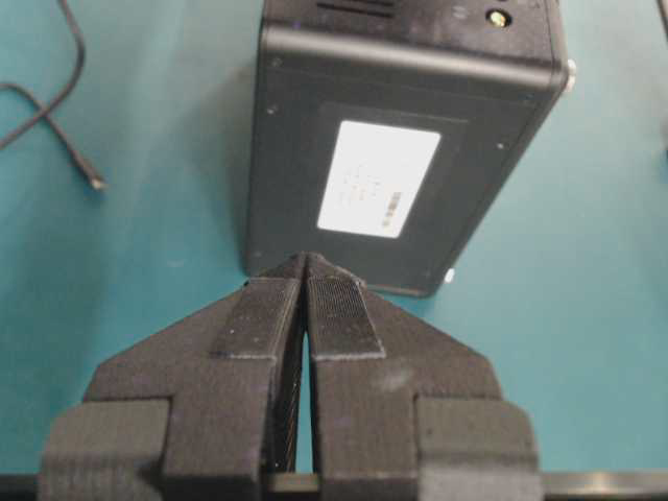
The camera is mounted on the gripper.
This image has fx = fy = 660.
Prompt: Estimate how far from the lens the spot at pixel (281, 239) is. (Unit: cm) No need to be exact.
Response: It's 36 centimeters away.

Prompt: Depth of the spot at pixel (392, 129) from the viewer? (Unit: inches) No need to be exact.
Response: The spot at pixel (392, 129) sits about 11 inches away.

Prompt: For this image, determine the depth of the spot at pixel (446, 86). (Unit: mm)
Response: About 255 millimeters from the camera.

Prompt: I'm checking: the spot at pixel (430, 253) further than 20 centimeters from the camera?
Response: yes

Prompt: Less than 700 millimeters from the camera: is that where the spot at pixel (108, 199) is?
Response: yes

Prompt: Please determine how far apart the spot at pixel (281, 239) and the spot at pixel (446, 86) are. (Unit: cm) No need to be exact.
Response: roughly 14 centimeters

